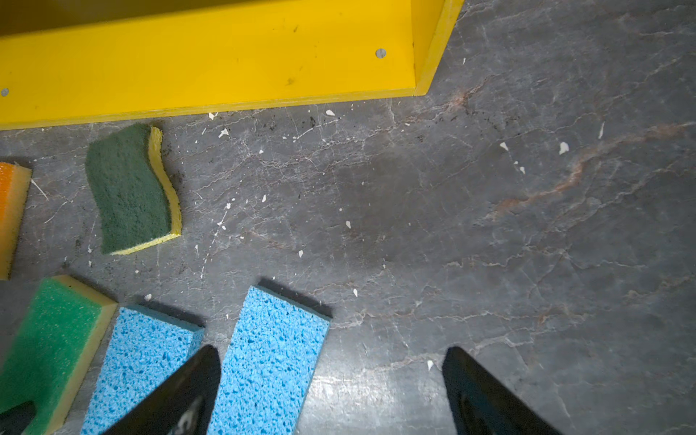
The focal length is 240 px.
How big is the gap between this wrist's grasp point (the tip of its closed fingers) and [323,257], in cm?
12.8

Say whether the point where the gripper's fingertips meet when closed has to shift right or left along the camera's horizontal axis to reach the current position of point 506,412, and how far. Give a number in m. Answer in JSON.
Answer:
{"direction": "right", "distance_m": 0.043}

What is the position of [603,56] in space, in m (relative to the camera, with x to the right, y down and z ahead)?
(0.239, -0.134, 0.217)

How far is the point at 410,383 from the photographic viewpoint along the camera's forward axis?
200mm

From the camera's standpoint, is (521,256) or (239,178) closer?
(521,256)

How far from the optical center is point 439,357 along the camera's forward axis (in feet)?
0.657

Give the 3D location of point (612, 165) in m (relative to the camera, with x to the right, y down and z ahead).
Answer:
(0.233, -0.041, 0.204)

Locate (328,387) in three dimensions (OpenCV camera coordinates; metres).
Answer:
(-0.006, 0.135, 0.207)

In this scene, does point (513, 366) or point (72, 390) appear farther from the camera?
point (72, 390)

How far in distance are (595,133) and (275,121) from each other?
0.288 meters

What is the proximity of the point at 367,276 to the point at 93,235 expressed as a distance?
0.930 ft

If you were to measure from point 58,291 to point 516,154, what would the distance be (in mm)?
436

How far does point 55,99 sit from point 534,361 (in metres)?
0.525

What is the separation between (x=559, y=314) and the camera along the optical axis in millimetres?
194

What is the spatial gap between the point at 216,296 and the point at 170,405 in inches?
6.88

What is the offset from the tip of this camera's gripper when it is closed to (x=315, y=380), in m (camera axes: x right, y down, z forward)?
(-0.017, 0.080, 0.114)

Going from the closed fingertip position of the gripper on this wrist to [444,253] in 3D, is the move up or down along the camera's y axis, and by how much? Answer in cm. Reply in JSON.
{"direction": "up", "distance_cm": 2.2}

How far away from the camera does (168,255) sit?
240 millimetres

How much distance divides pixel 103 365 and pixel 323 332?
0.650 feet

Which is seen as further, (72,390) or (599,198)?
(72,390)

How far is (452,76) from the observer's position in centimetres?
23.1

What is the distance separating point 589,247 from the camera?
19.8cm

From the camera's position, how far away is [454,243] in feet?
0.691

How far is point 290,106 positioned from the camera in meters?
0.246

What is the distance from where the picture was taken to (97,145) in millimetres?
242
